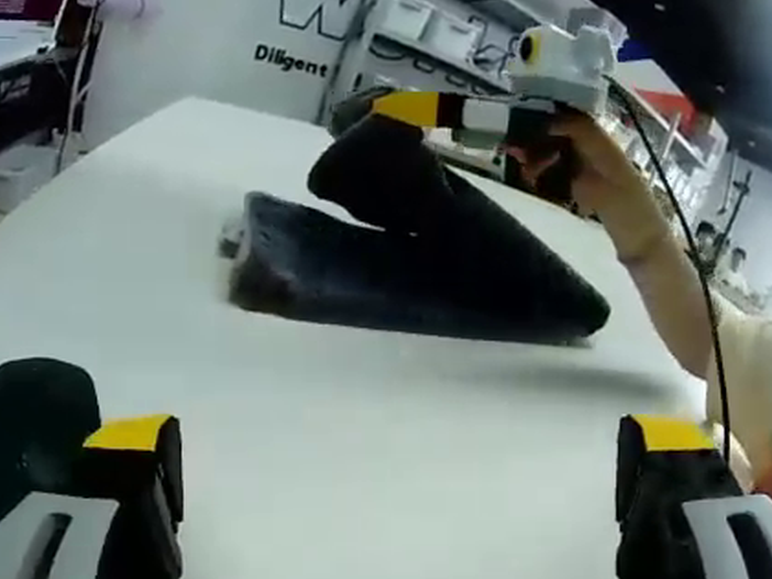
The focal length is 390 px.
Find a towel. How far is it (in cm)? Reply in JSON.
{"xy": [419, 253], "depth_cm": 38.1}
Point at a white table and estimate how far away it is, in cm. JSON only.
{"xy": [354, 510], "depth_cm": 14.6}
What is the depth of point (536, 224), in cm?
92.8
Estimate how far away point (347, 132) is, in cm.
29.4
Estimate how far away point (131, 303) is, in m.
0.20
